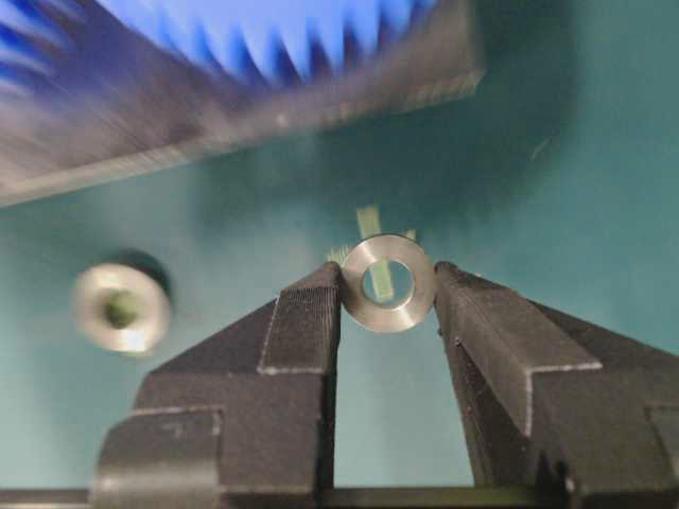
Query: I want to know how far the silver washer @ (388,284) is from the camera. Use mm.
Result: 202mm.
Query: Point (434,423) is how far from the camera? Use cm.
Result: 21cm.
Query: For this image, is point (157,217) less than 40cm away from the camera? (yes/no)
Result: Yes.
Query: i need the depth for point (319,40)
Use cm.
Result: 13cm.
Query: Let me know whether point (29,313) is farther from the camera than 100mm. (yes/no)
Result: Yes.
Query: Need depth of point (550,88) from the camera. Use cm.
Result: 19cm.
